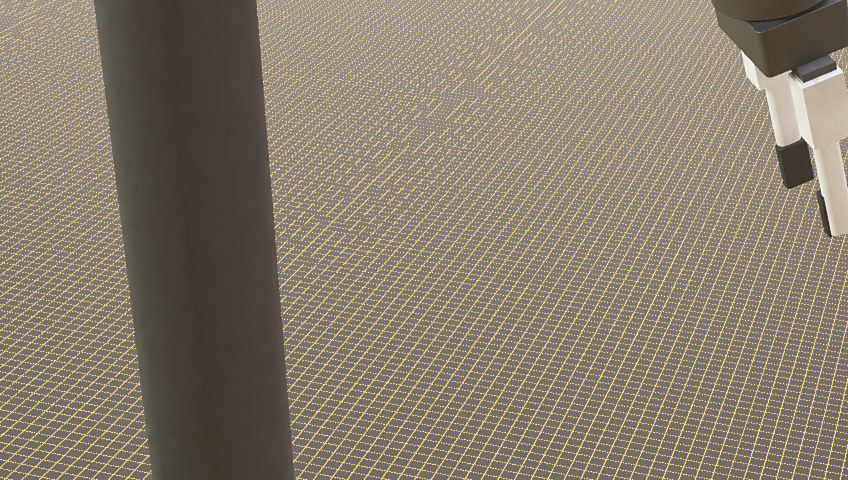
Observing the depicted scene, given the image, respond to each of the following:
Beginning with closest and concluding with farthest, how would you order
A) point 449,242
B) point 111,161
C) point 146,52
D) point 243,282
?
1. point 146,52
2. point 243,282
3. point 449,242
4. point 111,161

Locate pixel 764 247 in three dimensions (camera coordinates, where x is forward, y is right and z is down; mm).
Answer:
(1848, 339, 7)

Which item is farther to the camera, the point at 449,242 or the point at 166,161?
the point at 449,242

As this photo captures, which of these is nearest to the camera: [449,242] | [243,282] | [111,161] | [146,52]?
[146,52]

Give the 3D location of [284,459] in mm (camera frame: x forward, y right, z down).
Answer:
(773, -58, 91)

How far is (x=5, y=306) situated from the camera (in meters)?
1.637

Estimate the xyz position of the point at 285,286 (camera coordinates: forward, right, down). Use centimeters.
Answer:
(170.5, -12.7, 4.3)

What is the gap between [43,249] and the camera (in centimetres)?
175.8

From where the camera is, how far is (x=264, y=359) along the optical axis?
0.742 meters

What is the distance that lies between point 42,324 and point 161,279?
0.923 metres

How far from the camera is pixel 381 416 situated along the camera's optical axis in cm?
148.0

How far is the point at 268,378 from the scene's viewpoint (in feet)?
2.451

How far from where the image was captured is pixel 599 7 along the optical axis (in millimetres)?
2661

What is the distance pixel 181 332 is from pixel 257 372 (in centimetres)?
3.7

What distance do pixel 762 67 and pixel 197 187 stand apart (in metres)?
0.439

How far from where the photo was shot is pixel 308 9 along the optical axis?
2.578 m

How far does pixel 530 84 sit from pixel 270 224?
160.4 centimetres

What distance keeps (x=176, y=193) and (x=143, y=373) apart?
0.092 m

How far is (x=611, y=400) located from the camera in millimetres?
1525

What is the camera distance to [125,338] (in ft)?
5.213

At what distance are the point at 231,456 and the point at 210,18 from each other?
0.187m

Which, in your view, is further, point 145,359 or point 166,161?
point 145,359
